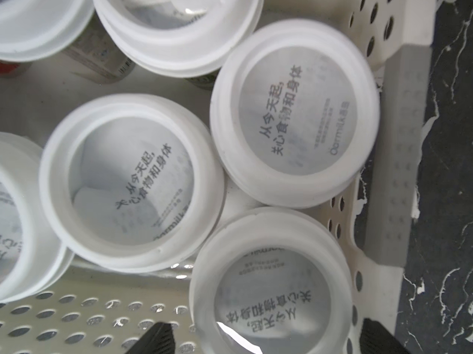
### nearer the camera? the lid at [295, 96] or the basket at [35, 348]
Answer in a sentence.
Of the lid at [295, 96] and the basket at [35, 348], the lower depth value goes to the lid.

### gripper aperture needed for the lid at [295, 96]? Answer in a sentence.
A gripper closing on the lid at [295, 96] needs an opening of about 6.8 centimeters.

